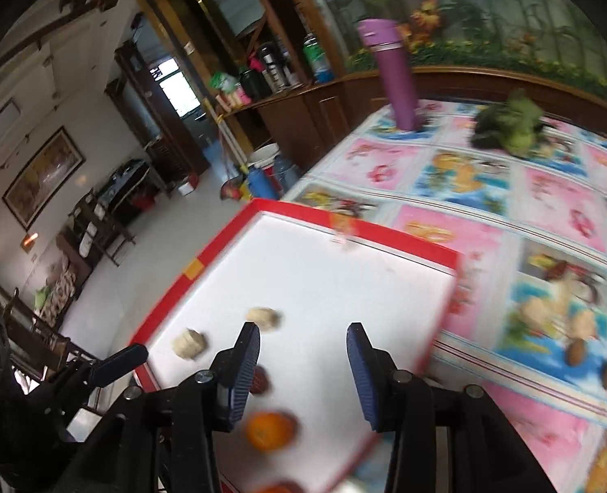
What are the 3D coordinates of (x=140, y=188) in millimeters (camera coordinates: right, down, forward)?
(-2536, -952, 3249)

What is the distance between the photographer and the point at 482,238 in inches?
7.63

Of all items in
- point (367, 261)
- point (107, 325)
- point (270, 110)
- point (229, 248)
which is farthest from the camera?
point (107, 325)

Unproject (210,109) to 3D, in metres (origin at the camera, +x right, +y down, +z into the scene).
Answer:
(-0.710, -1.071, 1.652)

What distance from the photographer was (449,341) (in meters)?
0.15

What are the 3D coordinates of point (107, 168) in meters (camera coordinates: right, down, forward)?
(-3.478, -1.474, 3.326)

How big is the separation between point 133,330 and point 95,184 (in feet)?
11.27

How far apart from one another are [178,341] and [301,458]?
153 millimetres

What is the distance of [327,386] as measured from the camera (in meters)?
0.16

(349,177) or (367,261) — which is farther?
(349,177)

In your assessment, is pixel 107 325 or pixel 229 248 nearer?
pixel 229 248

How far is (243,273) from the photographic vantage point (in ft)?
0.88

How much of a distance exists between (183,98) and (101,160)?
1.98 m

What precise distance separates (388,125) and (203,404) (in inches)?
19.31

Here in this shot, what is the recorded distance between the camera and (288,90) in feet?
4.25

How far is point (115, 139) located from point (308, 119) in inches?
163.10

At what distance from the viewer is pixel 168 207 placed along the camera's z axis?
2905mm

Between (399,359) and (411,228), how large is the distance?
0.438ft

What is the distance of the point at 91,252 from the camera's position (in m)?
2.89

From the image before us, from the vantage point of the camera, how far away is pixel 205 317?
0.24 metres

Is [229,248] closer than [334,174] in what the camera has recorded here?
Yes

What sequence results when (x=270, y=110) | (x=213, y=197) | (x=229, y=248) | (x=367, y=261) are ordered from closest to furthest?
(x=367, y=261) < (x=229, y=248) < (x=270, y=110) < (x=213, y=197)

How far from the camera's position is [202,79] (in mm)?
1523
